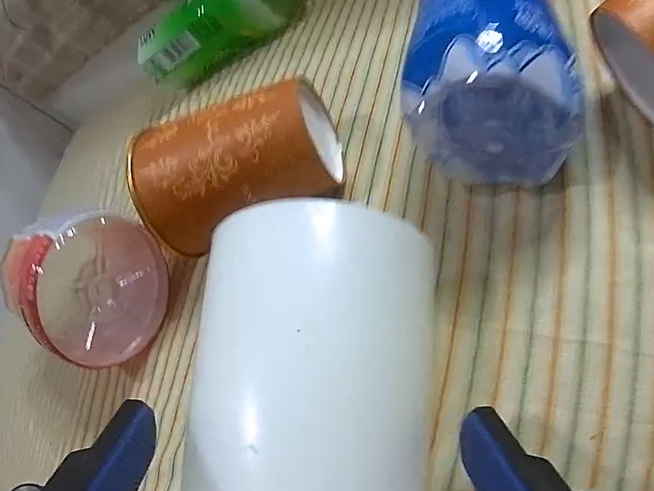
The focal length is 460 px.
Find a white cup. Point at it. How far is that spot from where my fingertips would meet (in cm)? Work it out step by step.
Where the fingertips would meet: pixel (306, 406), depth ~ 12.9 cm
White cup: pixel (307, 389), depth ~ 10.4 cm
Ahead = object depth - fingertip depth = 10.4 - 12.9 = -2.5 cm
Right of the fingertips ~ 0.0 cm
Down from the fingertips ~ -1.1 cm
Total distance = sqrt(ahead**2 + right**2 + down**2) = sqrt((-2.5)**2 + 0.0**2 + (-1.1)**2) = 2.7 cm
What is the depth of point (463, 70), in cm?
12.0
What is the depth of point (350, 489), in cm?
9.7
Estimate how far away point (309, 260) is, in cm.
11.5
